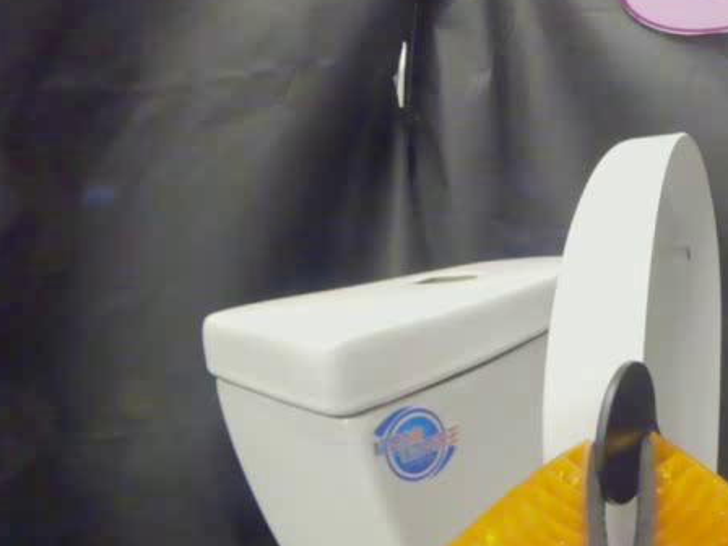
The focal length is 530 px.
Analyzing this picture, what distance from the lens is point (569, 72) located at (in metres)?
0.671

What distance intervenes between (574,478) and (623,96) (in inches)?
26.49

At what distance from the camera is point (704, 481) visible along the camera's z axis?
0.096 m

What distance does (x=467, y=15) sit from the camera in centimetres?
67.9

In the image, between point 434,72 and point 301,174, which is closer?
point 301,174

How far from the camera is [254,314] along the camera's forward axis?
285 mm

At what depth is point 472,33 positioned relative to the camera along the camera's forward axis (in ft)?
2.221

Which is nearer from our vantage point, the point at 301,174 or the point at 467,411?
the point at 467,411

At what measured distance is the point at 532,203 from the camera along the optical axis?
717 mm

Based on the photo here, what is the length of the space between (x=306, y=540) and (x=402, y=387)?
136mm

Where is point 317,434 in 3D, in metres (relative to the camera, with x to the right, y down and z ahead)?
(-0.026, 0.079, 0.228)

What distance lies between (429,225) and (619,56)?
1.238ft

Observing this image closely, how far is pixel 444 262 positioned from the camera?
2.269 ft

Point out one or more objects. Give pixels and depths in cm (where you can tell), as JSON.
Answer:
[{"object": "tank", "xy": [379, 355], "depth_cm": 22.4}, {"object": "wall", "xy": [137, 129]}, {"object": "toilet lid", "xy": [632, 290]}]

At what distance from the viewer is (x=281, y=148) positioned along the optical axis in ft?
1.870

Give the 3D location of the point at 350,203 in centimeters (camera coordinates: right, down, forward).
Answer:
(-1.9, -9.1, 63.7)

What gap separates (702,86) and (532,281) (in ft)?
1.567

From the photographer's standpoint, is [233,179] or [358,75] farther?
[358,75]
